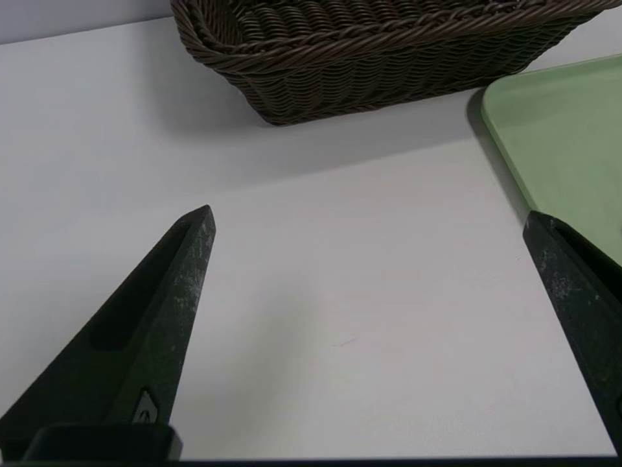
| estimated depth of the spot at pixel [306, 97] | 0.301 m |
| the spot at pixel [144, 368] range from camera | 0.077 m |
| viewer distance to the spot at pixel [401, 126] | 0.331 m |
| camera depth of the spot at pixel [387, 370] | 0.247 m |
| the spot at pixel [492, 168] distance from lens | 0.308 m |
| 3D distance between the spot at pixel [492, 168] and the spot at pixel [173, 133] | 0.251 m |
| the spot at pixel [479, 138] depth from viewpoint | 0.321 m |
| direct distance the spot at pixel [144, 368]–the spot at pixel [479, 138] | 0.310 m |
